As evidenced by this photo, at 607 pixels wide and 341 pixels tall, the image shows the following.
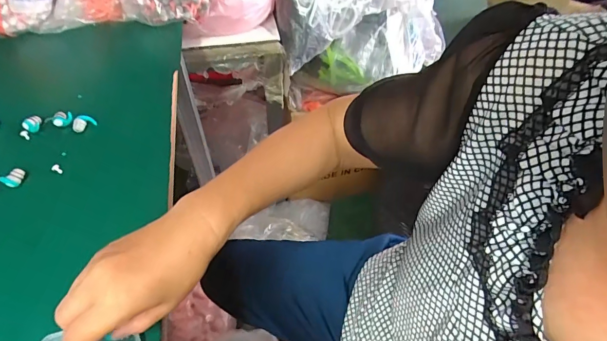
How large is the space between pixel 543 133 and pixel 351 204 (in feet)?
3.57

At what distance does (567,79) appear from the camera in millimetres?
205

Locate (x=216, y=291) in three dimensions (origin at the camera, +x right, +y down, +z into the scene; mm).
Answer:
(-145, 202, 621)

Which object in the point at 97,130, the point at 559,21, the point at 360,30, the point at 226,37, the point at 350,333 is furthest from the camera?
the point at 360,30

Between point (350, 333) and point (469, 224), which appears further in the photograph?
point (350, 333)

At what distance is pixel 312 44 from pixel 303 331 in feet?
1.84

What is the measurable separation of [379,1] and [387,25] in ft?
0.23

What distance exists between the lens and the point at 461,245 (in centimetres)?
27.6

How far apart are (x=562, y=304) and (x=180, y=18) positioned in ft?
2.16

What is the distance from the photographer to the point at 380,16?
0.87m

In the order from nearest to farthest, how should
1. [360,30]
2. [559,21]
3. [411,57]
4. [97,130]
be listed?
[559,21] < [97,130] < [360,30] < [411,57]

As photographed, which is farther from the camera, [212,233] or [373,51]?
[373,51]

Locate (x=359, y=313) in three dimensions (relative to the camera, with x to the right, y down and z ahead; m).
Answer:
(0.064, 0.161, 0.416)

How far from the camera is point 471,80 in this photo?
25.4 centimetres

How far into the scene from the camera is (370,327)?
0.39 metres

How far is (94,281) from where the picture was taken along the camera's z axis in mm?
264

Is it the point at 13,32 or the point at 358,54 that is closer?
the point at 13,32

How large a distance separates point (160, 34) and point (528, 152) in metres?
0.61

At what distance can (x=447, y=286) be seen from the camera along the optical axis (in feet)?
0.94

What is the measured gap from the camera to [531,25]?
0.23 m

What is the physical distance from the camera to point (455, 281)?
0.908 ft

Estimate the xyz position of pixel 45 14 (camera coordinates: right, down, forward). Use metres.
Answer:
(-0.425, -0.258, 0.610)

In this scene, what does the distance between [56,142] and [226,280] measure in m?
0.30
